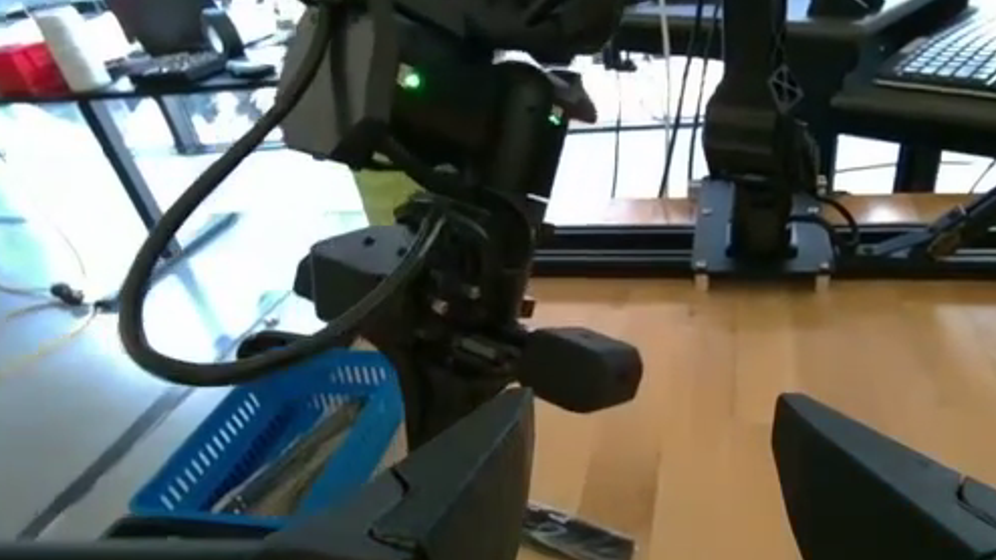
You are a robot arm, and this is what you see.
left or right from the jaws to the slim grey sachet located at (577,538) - Left.
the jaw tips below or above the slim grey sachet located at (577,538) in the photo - Above.
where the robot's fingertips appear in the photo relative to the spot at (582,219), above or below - Below.
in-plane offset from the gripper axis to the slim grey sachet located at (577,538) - 20 mm to the left, then 210 mm down.
